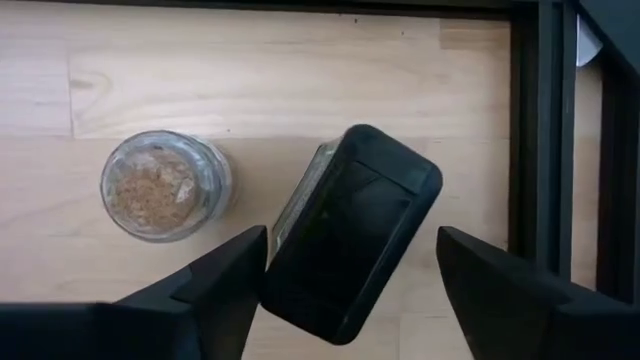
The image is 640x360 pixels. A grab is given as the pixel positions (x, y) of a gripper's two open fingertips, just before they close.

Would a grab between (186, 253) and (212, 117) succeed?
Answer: Yes

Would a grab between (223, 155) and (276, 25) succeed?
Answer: No

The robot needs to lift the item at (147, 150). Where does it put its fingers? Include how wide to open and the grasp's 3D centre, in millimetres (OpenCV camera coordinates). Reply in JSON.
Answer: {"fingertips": [[171, 109], [199, 253]], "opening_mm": 60, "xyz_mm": [-56, 1, 132]}

